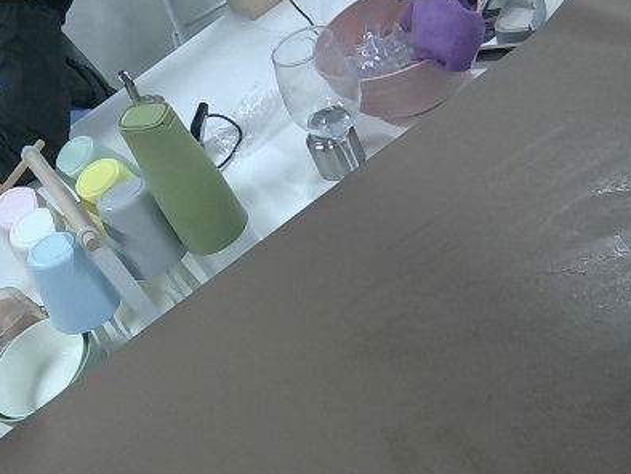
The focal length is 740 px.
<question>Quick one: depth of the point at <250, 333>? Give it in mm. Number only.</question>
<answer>604</answer>
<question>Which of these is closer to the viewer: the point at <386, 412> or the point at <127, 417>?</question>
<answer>point at <386, 412></answer>
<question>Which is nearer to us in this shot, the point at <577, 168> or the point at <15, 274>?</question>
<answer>point at <577, 168></answer>
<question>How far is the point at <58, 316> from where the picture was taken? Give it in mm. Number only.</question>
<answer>709</answer>
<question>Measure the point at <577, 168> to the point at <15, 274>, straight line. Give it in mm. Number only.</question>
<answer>723</answer>
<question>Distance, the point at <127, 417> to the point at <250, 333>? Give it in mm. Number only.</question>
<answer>121</answer>
